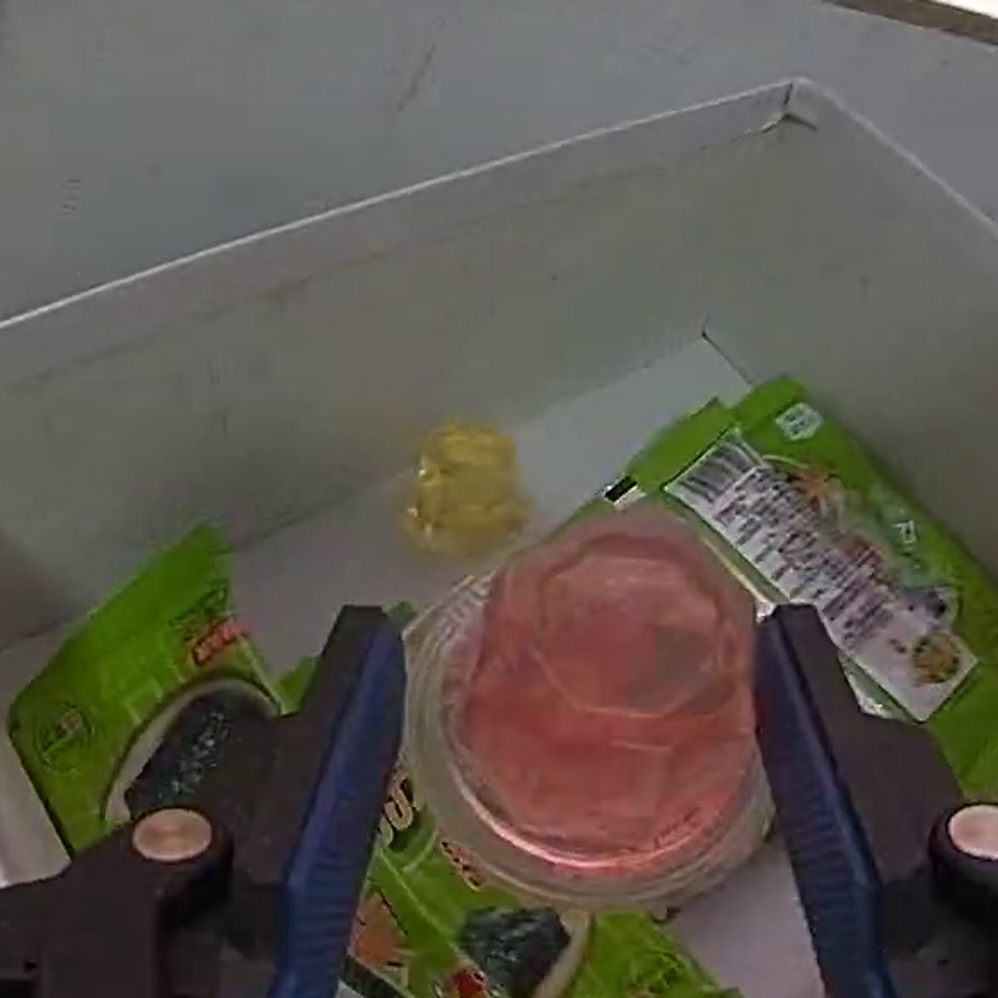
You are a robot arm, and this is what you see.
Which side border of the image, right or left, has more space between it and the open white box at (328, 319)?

right

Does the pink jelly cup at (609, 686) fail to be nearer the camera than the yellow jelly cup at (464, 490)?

no

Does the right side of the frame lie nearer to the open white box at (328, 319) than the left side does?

no

